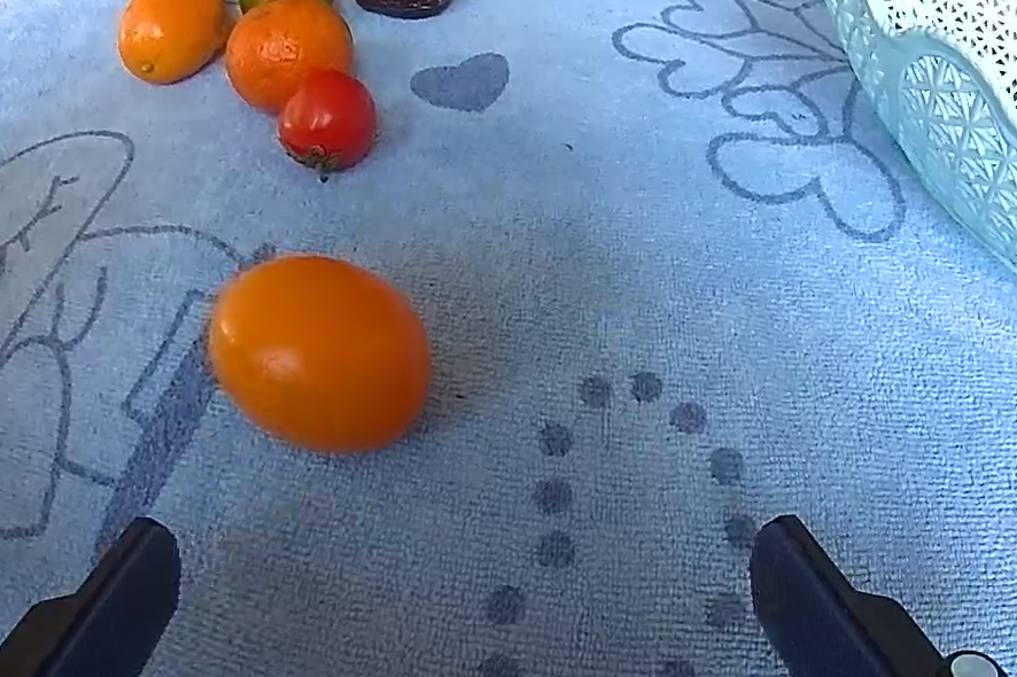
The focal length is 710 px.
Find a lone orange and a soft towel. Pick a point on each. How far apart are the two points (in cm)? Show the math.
Lone orange: at (318, 351), depth ≈ 11.9 cm
Soft towel: at (697, 288), depth ≈ 16.2 cm
Difference across the image ≈ 8.2 cm
Depth difference = 16.2 - 11.9 = 4.3 cm
Straight-line distance = sqrt(difference across the image^2 + depth difference^2) = sqrt(8.2^2 + 4.3^2) = 9.3 cm
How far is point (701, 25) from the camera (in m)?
0.248
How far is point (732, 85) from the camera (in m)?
0.221
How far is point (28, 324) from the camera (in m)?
0.157
